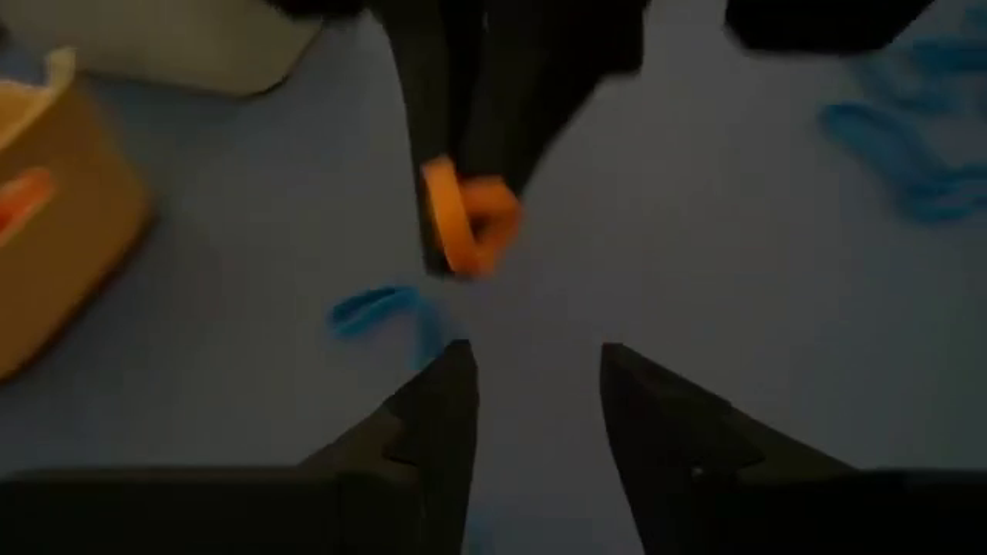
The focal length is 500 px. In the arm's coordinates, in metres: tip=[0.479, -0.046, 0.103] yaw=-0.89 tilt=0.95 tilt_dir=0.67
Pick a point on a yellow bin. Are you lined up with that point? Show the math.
Yellow bin: pixel (73, 193)
Where the gripper would land if lowered straight down: (522, 476)
Offset right in the image ≈ -0.183 m
Offset up in the image ≈ 0.098 m
Image right, in the arm's axes = (cos(yaw), sin(yaw)) = (cos(-0.89), sin(-0.89)) = (0.629, -0.777)
Image up, in the arm's axes = (-sin(yaw), cos(yaw)) = (0.777, 0.629)
Move = offset right · image right + offset up · image up = -0.183 · (0.629, -0.777) + 0.098 · (0.777, 0.629) = (-0.039, 0.204) m
Goal = tip + move = (0.479, -0.046) + (-0.039, 0.204) = (0.440, 0.158) m
Distance to move = √((-0.039)² + 0.204²) = 0.208 m
Lined up (within 0.02 m)? 0.208 ≥ 0.02, so no
